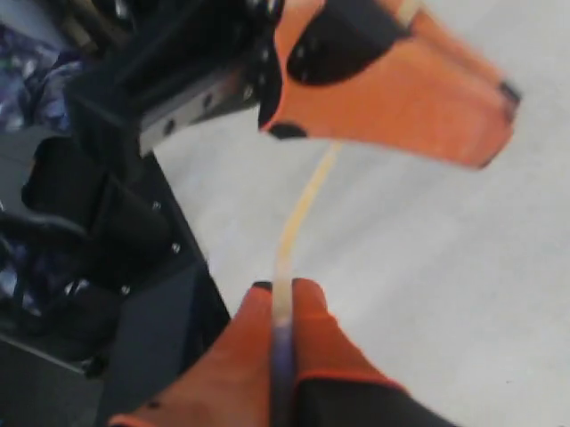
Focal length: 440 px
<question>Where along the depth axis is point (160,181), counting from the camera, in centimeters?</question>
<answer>around 58.8 cm</answer>
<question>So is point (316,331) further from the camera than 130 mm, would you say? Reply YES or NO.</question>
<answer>NO</answer>
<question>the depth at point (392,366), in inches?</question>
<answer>around 14.1 in</answer>
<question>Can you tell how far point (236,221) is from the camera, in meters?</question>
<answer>around 0.511 m</answer>
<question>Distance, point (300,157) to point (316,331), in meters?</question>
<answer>around 0.436 m</answer>
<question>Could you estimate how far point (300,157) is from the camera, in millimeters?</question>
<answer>around 518 mm</answer>
